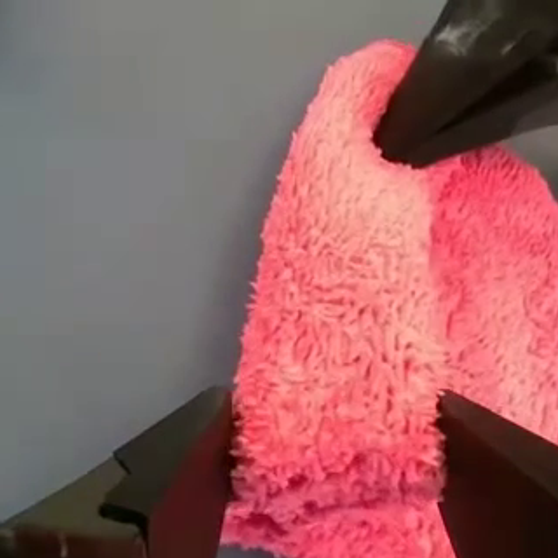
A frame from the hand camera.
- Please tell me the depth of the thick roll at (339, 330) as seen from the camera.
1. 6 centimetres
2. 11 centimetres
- 2
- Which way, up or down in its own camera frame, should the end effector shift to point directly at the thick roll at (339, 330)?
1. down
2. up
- 2
